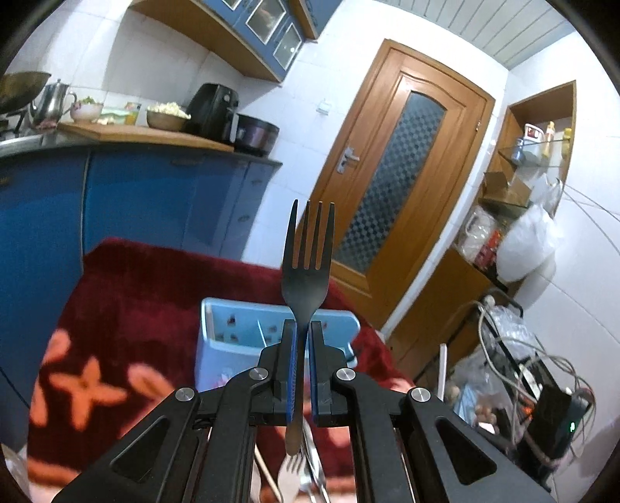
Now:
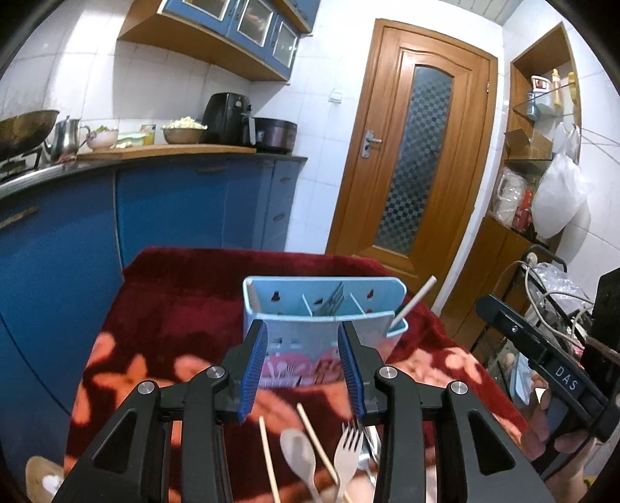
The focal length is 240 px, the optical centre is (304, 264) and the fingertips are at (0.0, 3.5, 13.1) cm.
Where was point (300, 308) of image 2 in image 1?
[254, 333]
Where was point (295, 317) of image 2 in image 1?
[248, 348]
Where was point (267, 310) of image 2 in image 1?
[222, 332]
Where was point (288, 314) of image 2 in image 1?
[242, 342]
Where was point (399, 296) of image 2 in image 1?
[351, 331]
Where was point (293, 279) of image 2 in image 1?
[251, 306]
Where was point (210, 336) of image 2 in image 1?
[163, 345]
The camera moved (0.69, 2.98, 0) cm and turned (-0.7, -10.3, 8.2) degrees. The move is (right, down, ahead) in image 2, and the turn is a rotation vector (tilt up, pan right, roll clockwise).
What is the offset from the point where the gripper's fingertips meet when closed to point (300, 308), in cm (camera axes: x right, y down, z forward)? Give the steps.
Same point in image 1: (254, 333)
Lens distortion: too large to triangulate
Depth by eye ≈ 27.0 cm
Right of the camera = (x - centre x) × depth / focal length = (300 - 304) × 27.0 / 240 = -0.5 cm
Down from the camera = (y - centre y) × depth / focal length = (308 - 264) × 27.0 / 240 = 5.0 cm
From the fingertips = (right, down, depth) - fingertips = (-0.5, 5.0, 27.0) - (0.0, 3.5, 13.1) = (-0.5, 1.5, 13.9) cm
Would the fingertips close on that exact spot? no
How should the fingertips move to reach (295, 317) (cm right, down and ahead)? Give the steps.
Same point in image 1: (248, 348)
Lens distortion: too large to triangulate
Depth by eye ≈ 19.9 cm
Right of the camera = (x - centre x) × depth / focal length = (295 - 304) × 19.9 / 240 = -0.7 cm
Down from the camera = (y - centre y) × depth / focal length = (317 - 264) × 19.9 / 240 = 4.4 cm
From the fingertips = (right, down, depth) - fingertips = (-0.7, 4.4, 19.9) - (0.0, 3.5, 13.1) = (-0.7, 0.9, 6.8) cm
Would the fingertips close on that exact spot? no
